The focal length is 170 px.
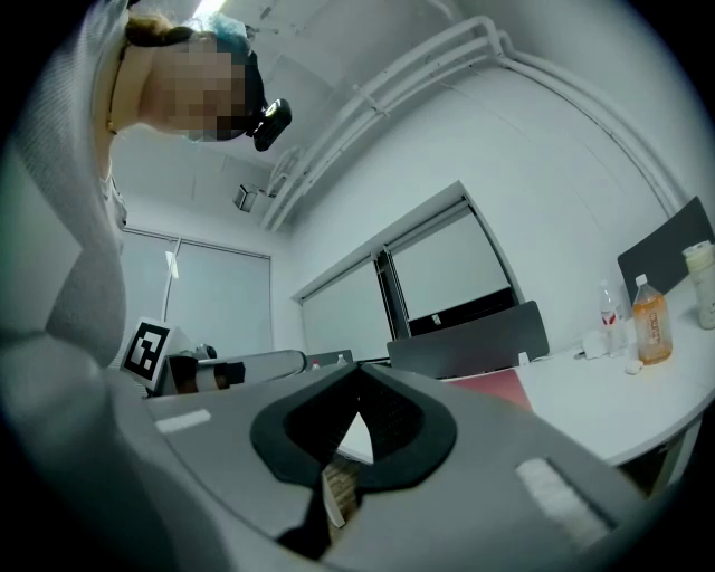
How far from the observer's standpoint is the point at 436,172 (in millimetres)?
916

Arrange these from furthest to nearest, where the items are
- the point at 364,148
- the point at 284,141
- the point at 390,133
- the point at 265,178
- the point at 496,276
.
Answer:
1. the point at 265,178
2. the point at 284,141
3. the point at 364,148
4. the point at 390,133
5. the point at 496,276

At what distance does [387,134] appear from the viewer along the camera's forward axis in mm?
1256

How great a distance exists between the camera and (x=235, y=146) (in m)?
1.62

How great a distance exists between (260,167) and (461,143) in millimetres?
2742

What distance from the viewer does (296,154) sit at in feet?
5.00

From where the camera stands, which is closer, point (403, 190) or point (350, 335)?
point (403, 190)

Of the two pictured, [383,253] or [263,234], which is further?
[263,234]

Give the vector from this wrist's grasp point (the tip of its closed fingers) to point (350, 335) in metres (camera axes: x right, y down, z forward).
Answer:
(-0.089, 0.424, 1.357)

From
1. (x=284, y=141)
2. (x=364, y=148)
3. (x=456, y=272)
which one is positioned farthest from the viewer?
(x=284, y=141)

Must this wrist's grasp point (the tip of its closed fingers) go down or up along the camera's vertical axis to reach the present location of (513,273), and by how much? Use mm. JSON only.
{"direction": "up", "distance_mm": 98}

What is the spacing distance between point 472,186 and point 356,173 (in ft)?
3.60

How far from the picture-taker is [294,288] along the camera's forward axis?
2.02 m

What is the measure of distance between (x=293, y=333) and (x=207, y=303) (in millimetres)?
1016

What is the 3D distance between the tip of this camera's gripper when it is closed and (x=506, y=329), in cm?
77.2

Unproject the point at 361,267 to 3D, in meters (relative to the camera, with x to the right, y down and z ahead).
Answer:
(0.004, -0.134, 1.473)

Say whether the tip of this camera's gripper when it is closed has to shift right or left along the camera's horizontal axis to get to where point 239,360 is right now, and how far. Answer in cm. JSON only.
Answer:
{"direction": "left", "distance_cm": 9.4}

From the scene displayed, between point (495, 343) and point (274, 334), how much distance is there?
1.98 metres

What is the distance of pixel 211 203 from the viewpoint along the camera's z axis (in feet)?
5.32

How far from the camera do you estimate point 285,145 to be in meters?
1.77

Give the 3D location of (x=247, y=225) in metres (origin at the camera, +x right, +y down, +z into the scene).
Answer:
(-1.524, -0.774, 1.937)

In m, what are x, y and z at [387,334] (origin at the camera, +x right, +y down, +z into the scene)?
(0.196, 0.390, 1.217)

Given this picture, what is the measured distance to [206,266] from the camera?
1.44m

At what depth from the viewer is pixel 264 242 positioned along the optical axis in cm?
204.5

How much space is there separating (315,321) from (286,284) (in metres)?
0.66

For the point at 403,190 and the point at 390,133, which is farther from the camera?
the point at 390,133

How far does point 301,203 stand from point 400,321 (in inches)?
84.30
